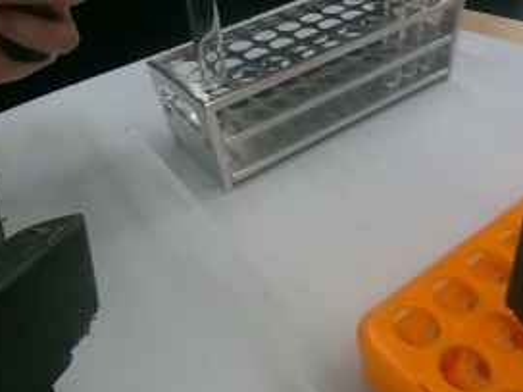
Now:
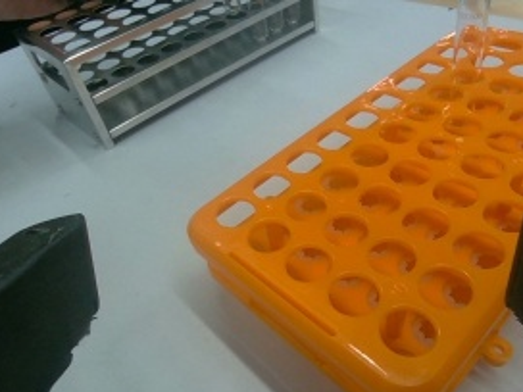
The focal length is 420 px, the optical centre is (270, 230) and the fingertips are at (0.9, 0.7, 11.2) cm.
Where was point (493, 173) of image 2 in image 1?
out of view
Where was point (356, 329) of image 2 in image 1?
out of view
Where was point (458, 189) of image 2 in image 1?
out of view
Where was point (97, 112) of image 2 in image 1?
[225, 156]
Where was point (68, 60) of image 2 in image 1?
[209, 104]
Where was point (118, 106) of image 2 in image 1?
[244, 150]
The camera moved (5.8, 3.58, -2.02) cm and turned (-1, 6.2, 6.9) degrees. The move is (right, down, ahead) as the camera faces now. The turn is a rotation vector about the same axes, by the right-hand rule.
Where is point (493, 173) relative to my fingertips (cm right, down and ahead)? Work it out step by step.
Match in image 1: out of view, so can't triangulate
Depth ≈ 18.4 cm
Right of the camera = (x - centre x) * depth / focal length = (493 - 270) * 18.4 / 420 = 9.8 cm
Down from the camera = (y - centre y) * depth / focal length = (173 - 230) * 18.4 / 420 = -2.5 cm
From the fingertips = (right, down, depth) - fingertips = (9.8, -2.5, 18.4) - (0.9, 0.7, 11.2) = (8.9, -3.2, 7.2) cm
Would the fingertips close on that exact spot? no
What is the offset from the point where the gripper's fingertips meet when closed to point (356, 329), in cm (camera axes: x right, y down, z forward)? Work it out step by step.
Match in image 1: out of view, so can't triangulate
Depth ≈ 14.0 cm
Right of the camera = (x - centre x) * depth / focal length = (356 - 270) * 14.0 / 420 = 2.9 cm
Down from the camera = (y - centre y) * depth / focal length = (329 - 230) * 14.0 / 420 = 3.3 cm
From the fingertips = (right, down, depth) - fingertips = (2.9, 3.3, 14.0) - (0.9, 0.7, 11.2) = (2.0, 2.6, 2.8) cm
Would the fingertips close on that exact spot? no
